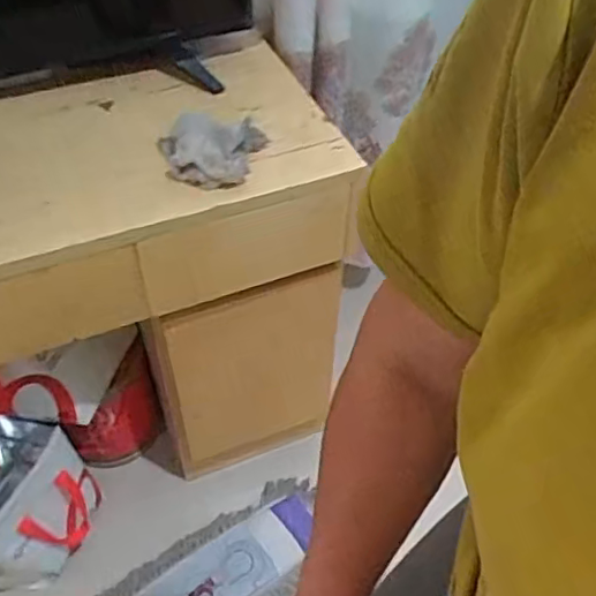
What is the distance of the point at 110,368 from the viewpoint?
46.61 inches

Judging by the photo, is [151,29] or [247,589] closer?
[151,29]

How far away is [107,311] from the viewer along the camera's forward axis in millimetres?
924

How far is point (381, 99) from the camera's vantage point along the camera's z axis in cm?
130.3

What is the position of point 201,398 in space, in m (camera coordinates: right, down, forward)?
(-0.172, 0.178, 1.179)

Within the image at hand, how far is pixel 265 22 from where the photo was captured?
108.7cm

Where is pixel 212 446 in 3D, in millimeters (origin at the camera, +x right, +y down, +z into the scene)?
(-166, 290, 1288)

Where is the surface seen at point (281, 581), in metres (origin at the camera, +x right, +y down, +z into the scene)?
(-0.031, 0.540, 1.247)

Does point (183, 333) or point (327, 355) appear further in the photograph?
point (327, 355)

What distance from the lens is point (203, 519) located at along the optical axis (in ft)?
4.577

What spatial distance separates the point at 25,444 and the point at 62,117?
0.705m

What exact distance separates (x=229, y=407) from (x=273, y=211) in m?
0.470

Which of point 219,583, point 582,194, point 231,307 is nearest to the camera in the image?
point 582,194

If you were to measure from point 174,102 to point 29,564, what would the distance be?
0.835 metres

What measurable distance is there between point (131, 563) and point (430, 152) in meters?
1.316

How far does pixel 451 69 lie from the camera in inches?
10.20

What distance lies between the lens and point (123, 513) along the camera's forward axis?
1373mm

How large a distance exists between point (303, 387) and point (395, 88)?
604 millimetres

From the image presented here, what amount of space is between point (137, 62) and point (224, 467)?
794 mm

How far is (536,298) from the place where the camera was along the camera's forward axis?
21.6 cm

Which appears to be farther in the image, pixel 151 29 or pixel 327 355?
pixel 327 355

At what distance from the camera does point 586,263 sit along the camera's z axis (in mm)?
198

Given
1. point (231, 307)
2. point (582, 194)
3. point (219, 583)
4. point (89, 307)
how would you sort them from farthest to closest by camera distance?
point (219, 583), point (231, 307), point (89, 307), point (582, 194)
